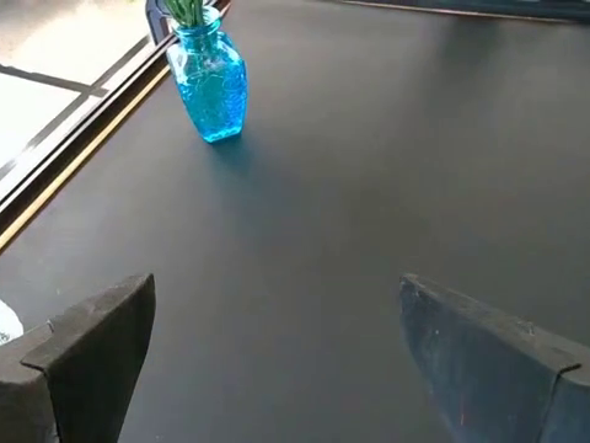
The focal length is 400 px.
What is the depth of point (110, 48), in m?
2.426
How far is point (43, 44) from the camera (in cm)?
257.1
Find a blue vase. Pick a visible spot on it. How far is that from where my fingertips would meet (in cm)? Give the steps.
Where the fingertips would meet: at (281, 294), depth ≈ 11.0 cm
Blue vase: at (205, 60), depth ≈ 37.8 cm
Ahead = object depth - fingertip depth = 37.8 - 11.0 = 26.8 cm
Right of the fingertips ≈ -4.7 cm
Down from the fingertips ≈ -17.5 cm
Straight-line distance = √(ahead² + right² + down²) = √(26.8² + (-4.7)² + (-17.5)²) = 32.4 cm
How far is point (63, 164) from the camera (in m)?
0.456
